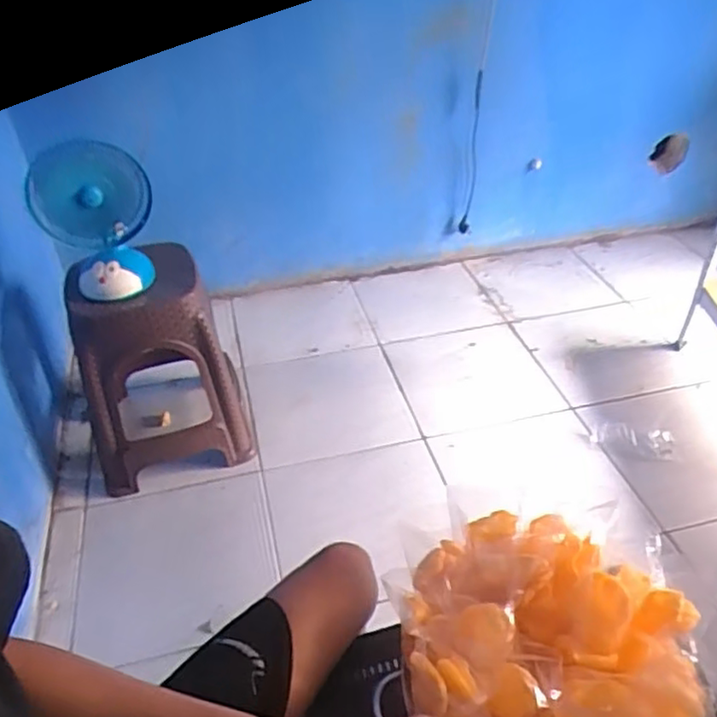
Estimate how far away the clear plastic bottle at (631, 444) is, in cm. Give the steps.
Opposite edges: (589, 434), (674, 448)
Real span ≈ 21.0 cm
Apparent span = √((674 − 589)² + (448 − 434)²) = 86 px
Focal length ≈ 660 px
Distance = focal length × real span / apparent span = 660 × 21.0 / 86 = 161.2 cm
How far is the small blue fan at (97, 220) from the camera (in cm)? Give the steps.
Opposite edges: (91, 140), (91, 302)
Real span ≈ 32.2 cm
Apparent span = 302 − 140 = 162 px
Distance = focal length × real span / apparent span = 660 × 32.2 / 162 = 131.2 cm
